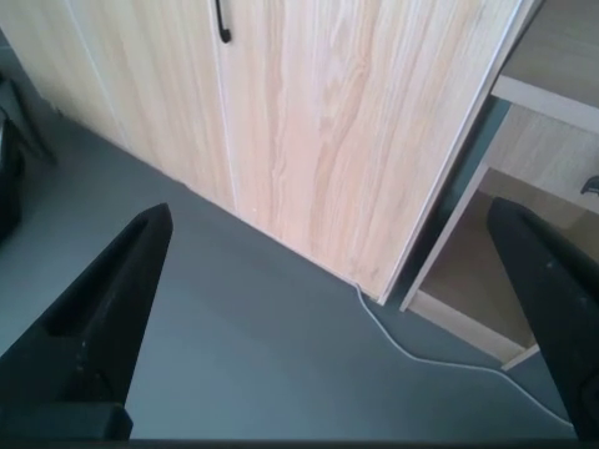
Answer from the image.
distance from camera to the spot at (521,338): 94.7 cm
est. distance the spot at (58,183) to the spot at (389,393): 118.9 cm
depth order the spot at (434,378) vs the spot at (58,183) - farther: The spot at (58,183)
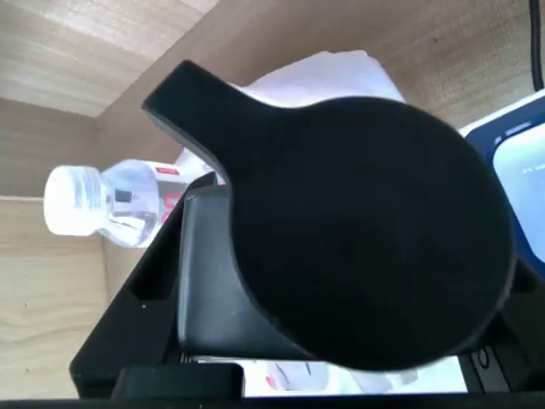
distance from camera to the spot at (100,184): 21.0 cm
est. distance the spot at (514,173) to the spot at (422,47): 14.3 cm
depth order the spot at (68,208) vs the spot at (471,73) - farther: The spot at (471,73)
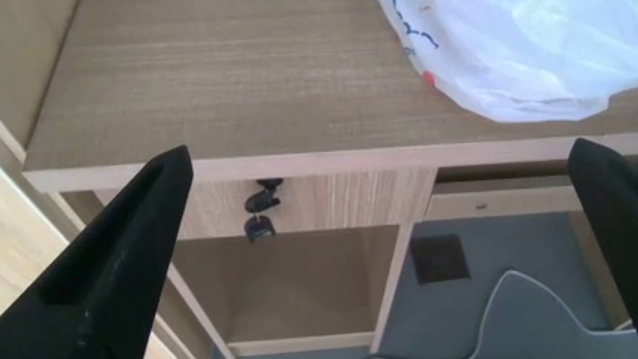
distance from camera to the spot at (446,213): 50.5 cm
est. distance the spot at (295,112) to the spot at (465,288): 81.1 cm
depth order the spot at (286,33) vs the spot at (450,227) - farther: The spot at (450,227)
